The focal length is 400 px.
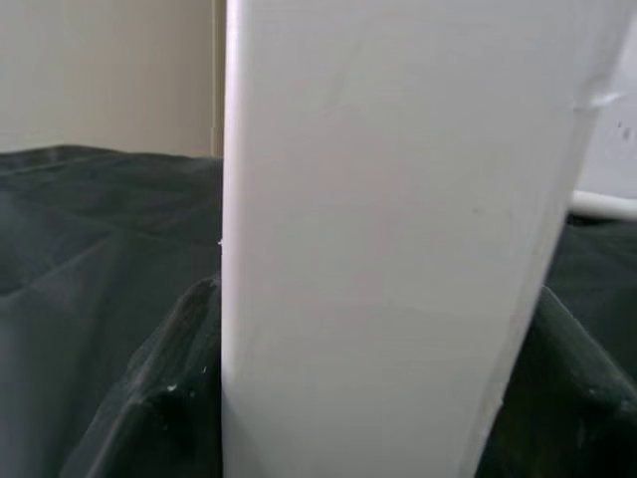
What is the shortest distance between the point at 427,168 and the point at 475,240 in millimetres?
12

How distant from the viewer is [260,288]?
0.06 meters

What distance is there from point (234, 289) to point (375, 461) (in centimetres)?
3.5

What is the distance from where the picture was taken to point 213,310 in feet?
0.22

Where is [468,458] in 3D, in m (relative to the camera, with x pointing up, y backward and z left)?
(-0.035, -0.061, -0.024)

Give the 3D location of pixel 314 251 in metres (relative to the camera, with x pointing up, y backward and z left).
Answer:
(-0.003, -0.056, 0.000)

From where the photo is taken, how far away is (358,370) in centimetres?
5.8

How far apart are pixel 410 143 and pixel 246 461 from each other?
5.4 centimetres

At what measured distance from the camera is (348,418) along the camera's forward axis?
6.0cm

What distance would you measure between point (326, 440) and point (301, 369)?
1.3 centimetres

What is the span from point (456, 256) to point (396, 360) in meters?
0.02

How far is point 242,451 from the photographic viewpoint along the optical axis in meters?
0.06

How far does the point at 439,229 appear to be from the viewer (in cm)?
5.6

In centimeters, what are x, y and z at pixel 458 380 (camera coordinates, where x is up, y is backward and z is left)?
(-2.2, -5.9, -2.1)

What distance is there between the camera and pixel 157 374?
0.06 meters

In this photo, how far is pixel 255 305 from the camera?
57mm

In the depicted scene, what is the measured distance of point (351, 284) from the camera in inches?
2.24
